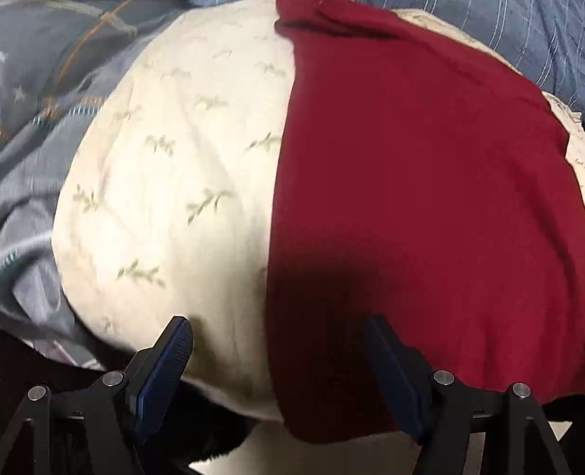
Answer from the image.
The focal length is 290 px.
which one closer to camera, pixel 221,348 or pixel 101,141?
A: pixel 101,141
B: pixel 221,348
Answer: B
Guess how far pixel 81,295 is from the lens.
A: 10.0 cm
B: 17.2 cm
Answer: B
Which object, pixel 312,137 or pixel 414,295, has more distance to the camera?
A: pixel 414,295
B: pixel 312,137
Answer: B
